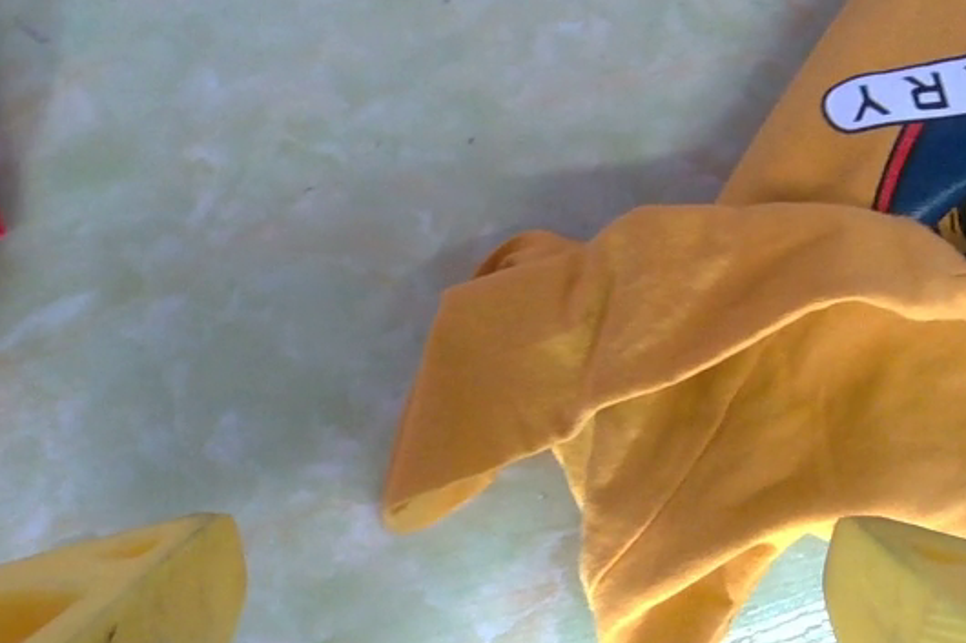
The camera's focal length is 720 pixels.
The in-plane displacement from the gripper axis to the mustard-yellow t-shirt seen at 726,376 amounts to 4.3 centimeters to the right and 2.3 centimeters down.
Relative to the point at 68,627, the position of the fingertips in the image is higher.
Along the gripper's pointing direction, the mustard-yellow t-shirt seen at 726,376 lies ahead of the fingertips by 6.2 centimeters.
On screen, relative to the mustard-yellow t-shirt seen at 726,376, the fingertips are lower.
